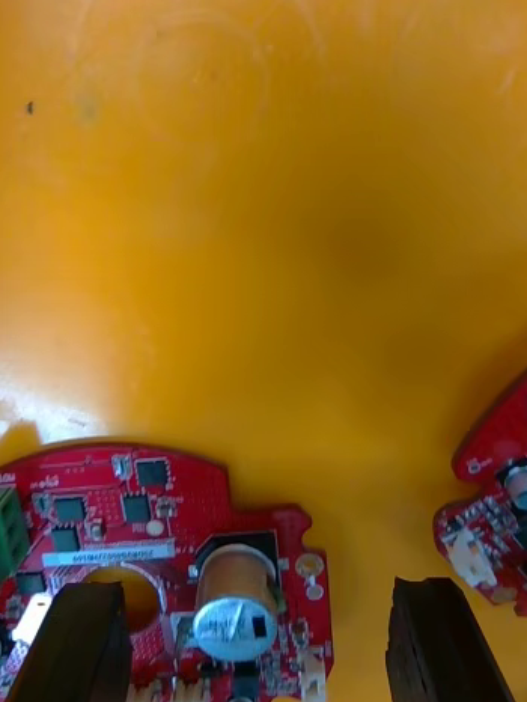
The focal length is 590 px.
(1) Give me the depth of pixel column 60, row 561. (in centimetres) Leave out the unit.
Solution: 12.8
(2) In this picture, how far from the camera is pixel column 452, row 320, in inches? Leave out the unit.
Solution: 4.3
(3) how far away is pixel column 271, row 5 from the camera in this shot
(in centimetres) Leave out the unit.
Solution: 8.4
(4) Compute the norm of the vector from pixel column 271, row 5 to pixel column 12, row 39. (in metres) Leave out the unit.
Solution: 0.039
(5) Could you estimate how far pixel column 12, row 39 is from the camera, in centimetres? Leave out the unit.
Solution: 8.5
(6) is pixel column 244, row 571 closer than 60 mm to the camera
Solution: Nope.
